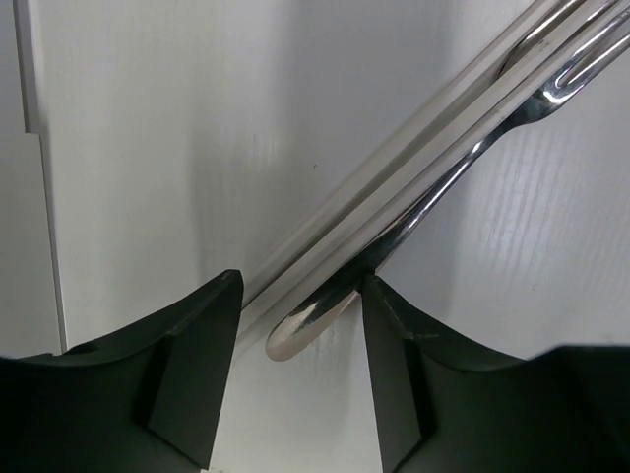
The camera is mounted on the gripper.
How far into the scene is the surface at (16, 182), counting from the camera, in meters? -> 0.136 m.
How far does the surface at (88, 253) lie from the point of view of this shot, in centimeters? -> The depth is 16.0 cm.
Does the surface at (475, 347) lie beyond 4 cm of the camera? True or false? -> true
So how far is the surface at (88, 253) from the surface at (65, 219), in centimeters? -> They're about 1.6 cm apart.
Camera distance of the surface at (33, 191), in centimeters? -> Estimated at 14.5 cm.
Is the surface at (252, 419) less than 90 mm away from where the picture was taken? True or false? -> false
